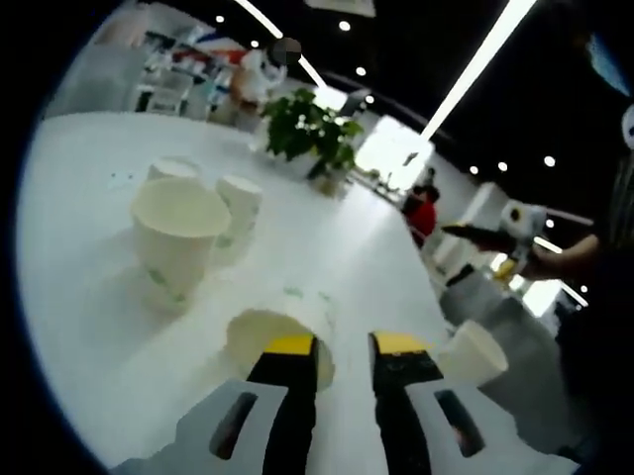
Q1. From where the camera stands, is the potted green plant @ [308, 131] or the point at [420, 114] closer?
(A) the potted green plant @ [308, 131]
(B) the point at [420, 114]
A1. A

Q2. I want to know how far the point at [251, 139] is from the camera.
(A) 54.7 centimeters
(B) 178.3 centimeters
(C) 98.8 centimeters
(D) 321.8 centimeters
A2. C

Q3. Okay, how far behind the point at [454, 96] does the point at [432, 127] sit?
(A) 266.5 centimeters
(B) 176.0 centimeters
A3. B

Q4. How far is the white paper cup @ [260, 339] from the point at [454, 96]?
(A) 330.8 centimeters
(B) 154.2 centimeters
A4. A

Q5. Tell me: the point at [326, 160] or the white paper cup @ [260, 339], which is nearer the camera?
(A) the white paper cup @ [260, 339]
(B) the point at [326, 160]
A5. A

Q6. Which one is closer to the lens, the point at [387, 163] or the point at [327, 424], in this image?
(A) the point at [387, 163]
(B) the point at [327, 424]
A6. B

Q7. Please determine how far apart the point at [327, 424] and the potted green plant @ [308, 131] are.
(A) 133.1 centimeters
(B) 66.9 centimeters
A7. B

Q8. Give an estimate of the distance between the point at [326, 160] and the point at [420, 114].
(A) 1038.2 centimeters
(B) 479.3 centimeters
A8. B

